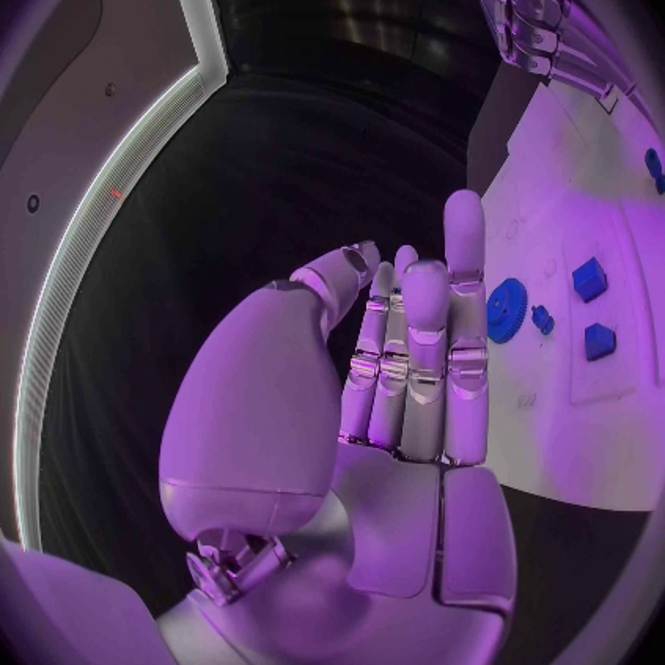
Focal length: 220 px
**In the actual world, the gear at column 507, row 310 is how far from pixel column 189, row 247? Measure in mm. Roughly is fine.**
880

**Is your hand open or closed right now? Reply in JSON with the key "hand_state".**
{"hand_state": "open"}

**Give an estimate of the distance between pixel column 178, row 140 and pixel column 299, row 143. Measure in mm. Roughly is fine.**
796

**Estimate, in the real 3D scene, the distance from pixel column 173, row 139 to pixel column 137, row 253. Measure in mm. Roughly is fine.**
684

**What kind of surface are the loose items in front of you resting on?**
They are resting on a pale tabletop that is lit with purple light.

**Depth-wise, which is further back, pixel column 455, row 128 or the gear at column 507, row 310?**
pixel column 455, row 128

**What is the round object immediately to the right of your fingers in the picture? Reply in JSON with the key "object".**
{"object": "blue gear"}

